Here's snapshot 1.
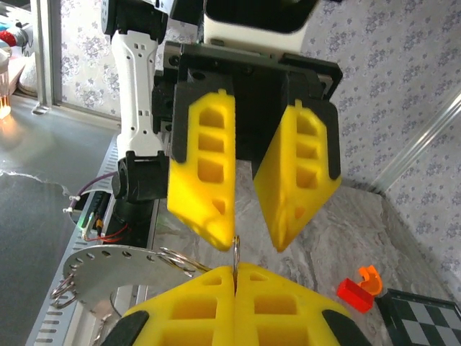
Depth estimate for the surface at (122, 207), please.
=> Approximately 463 mm.
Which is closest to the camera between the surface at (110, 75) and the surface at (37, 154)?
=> The surface at (37, 154).
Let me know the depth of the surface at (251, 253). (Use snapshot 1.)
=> Approximately 559 mm.
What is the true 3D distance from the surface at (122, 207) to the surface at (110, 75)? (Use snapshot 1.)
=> Approximately 364 mm.
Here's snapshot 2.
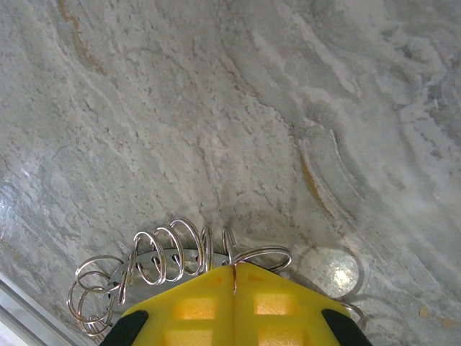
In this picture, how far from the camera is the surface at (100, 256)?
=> Approximately 137 mm.
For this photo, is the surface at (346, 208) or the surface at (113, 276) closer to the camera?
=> The surface at (346, 208).
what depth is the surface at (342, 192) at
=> Approximately 87 mm.
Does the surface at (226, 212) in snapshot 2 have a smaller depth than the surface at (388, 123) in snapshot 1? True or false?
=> True.
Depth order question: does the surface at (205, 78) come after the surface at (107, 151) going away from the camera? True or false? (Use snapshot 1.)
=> False.
